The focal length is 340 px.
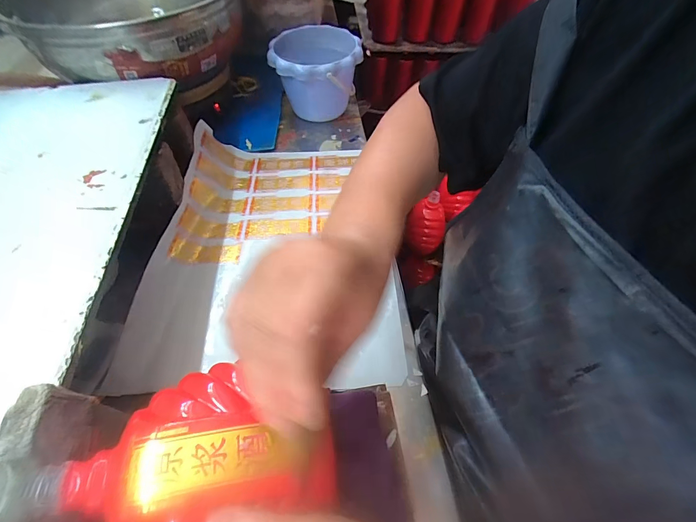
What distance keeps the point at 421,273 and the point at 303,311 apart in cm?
83.3

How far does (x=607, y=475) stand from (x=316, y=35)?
68.6 cm

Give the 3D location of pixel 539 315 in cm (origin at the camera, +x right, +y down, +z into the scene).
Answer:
(11.6, 3.3, 20.5)

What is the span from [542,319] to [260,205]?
408mm

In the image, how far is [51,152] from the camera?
371 millimetres

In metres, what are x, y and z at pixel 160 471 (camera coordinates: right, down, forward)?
(-0.099, 0.112, 0.179)

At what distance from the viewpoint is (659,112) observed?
16.5cm

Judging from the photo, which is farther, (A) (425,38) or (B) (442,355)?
(A) (425,38)

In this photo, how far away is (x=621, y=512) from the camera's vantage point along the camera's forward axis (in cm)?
16.9

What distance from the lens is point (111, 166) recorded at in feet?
1.164

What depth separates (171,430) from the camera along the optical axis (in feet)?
0.627

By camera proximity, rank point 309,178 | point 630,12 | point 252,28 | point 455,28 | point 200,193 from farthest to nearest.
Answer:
point 455,28, point 252,28, point 309,178, point 200,193, point 630,12

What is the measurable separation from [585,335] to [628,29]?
16.4 centimetres

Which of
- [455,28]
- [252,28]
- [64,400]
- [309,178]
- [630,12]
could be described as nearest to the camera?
[630,12]

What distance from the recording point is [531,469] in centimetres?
20.3

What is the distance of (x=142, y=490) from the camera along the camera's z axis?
6.84 inches

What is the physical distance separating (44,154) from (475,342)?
0.476 m

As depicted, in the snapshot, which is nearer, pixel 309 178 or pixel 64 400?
pixel 64 400

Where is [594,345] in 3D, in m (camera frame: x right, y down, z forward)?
(0.132, 0.045, 0.180)

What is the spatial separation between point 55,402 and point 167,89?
37.7 cm

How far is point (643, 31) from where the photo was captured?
17.3cm

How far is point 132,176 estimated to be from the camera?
0.345 meters

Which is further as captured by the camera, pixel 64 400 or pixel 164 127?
pixel 164 127
